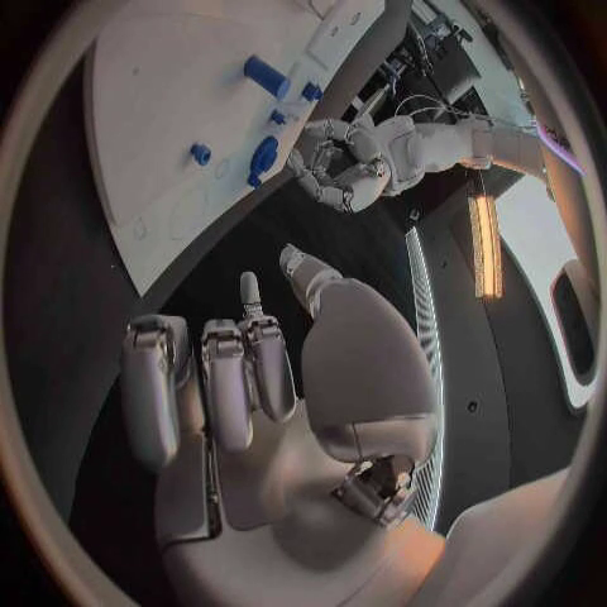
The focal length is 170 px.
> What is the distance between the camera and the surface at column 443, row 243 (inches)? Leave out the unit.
78.5
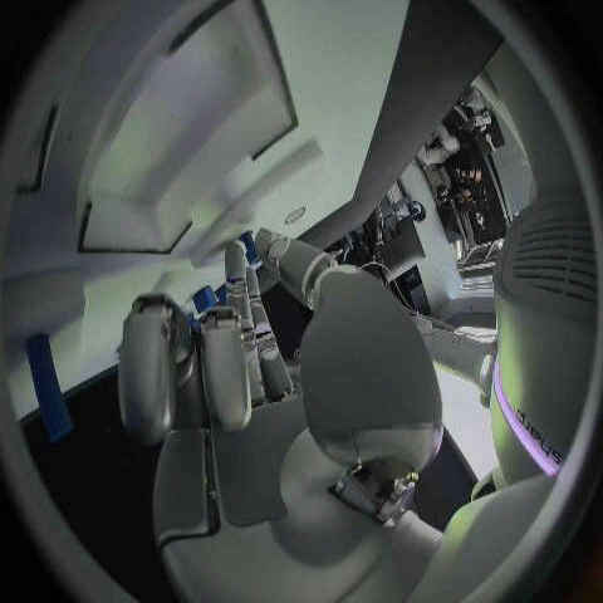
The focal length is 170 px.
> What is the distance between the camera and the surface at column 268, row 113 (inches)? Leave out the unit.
1.5
